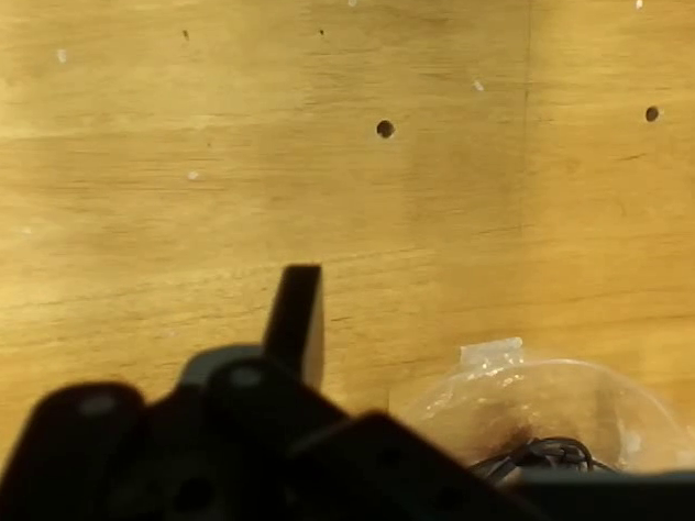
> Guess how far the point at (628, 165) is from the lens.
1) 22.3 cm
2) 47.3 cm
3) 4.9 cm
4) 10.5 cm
2
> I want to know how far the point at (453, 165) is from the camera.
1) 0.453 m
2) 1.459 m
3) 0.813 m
1
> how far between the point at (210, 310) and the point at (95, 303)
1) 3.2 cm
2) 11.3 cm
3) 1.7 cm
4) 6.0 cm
4
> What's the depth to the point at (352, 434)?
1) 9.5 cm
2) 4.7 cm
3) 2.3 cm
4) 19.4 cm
1
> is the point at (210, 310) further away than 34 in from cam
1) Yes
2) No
2
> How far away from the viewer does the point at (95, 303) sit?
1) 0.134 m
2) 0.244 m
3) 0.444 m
3
